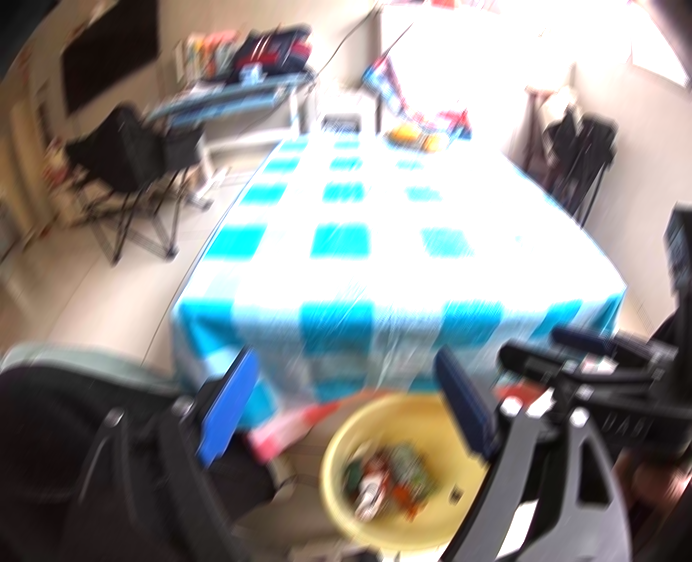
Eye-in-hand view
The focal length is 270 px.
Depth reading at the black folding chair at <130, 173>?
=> about 67.1 cm
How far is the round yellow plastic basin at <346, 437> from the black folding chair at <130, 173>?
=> about 104.0 cm
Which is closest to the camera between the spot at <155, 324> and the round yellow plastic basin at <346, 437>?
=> the round yellow plastic basin at <346, 437>
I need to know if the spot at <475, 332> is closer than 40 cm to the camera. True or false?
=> true
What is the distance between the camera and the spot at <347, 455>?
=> about 34.3 cm
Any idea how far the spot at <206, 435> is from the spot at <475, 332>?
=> about 20.4 cm
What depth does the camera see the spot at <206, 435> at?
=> about 6.2 cm
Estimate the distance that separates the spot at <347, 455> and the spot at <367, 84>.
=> about 145.1 cm
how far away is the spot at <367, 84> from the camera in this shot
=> about 106.8 cm
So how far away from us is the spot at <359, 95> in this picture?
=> about 107.9 cm
